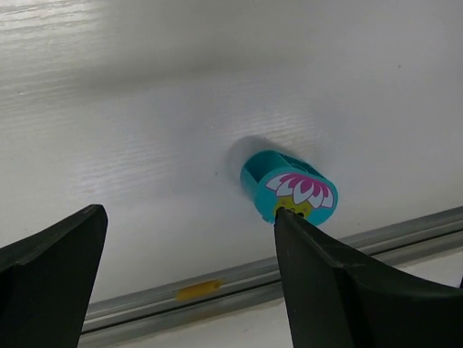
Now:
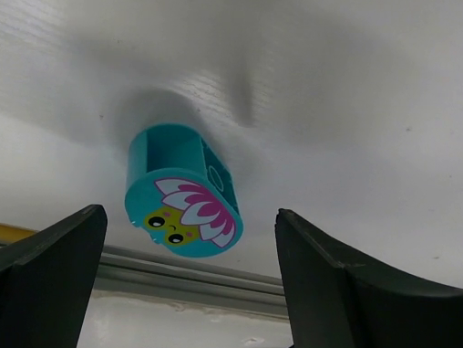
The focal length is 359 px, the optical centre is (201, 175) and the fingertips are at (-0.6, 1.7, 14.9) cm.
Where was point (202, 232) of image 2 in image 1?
[312, 203]
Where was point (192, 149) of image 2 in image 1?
[275, 159]
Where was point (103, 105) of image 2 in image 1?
[215, 166]
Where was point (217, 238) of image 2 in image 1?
[324, 202]
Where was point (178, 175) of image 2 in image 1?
[275, 174]
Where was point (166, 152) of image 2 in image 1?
[262, 169]
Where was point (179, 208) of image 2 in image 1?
[288, 194]
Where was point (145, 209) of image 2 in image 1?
[270, 207]
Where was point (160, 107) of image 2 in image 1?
[245, 148]
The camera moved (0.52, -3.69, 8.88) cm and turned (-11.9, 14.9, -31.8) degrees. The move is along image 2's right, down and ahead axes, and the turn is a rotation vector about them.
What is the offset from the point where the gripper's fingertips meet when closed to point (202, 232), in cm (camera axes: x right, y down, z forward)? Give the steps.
Match in image 1: (312, 203)
Lens distortion: small
Without the rotation = (312, 203) rotated by (11.9, -14.9, 31.8) degrees = (209, 159)
Shift in y = 159 - 232 = -73 px
Pixels from centre = 159 - 175 = -16 px
Depth = (focal length · move down - pixels from centre · move ahead) / shift = (359 · (-3.69) - (-16) · 8.88) / (-73) = (-1324.71 - (-142.08)) / (-73) = -1182.63 / (-73) = 16.2 cm
Right of the camera = (x - centre x) · depth / focal length = (202 - 201) · 16.2 / 359 = 0.0 cm
Down from the camera = (y - centre y) · depth / focal length = (232 - 175) · 16.2 / 359 = 2.6 cm
From the fingertips = (right, down, depth) - fingertips = (0.0, 2.6, 16.2) - (-0.6, 1.7, 14.9) = (0.6, 0.9, 1.3) cm
Between the fingers? maybe
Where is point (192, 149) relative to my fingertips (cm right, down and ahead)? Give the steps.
Match in image 1: (275, 159)
Lens distortion: small
Without the rotation = (275, 159) rotated by (11.9, -14.9, 31.8) degrees = (203, 104)
Shift in y = 104 - 149 = -45 px
Pixels from centre = 104 - 175 = -71 px
Depth = (focal length · move down - pixels from centre · move ahead) / shift = (359 · (-3.69) - (-71) · 8.88) / (-45) = (-1324.71 - (-630.48)) / (-45) = -694.23 / (-45) = 15.4 cm
Right of the camera = (x - centre x) · depth / focal length = (192 - 201) · 15.4 / 359 = -0.4 cm
Down from the camera = (y - centre y) · depth / focal length = (149 - 175) · 15.4 / 359 = -1.1 cm
From the fingertips = (right, down, depth) - fingertips = (-0.4, -1.1, 15.4) - (-0.6, 1.7, 14.9) = (0.2, -2.8, 0.5) cm
Between the fingers? no
